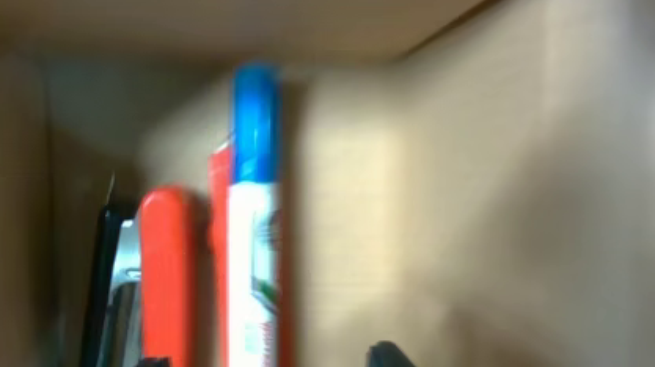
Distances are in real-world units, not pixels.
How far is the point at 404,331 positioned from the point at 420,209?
4.9 cm

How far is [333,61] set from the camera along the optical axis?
19.1cm

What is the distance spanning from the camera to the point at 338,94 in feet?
0.651

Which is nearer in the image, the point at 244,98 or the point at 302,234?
the point at 244,98

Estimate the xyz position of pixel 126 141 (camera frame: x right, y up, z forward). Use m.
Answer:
(-0.077, 0.016, 0.188)

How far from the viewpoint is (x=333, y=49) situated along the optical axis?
0.174 m

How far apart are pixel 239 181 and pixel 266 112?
2.6 cm

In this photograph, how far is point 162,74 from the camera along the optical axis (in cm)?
18.8

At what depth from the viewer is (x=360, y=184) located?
20.2 centimetres

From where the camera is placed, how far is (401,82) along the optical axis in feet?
0.657

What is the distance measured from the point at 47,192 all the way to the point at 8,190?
29 millimetres

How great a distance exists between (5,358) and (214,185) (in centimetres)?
9.0

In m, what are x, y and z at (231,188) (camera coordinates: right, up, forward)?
(-0.033, -0.002, 0.173)

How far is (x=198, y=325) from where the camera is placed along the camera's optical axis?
7.22 inches

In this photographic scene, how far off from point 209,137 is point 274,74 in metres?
0.034

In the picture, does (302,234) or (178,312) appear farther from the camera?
(302,234)

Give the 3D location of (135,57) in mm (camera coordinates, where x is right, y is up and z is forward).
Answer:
(-69, 46, 178)

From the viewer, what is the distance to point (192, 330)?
6.86 inches

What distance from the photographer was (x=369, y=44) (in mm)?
171

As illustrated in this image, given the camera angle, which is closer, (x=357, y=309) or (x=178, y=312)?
(x=178, y=312)
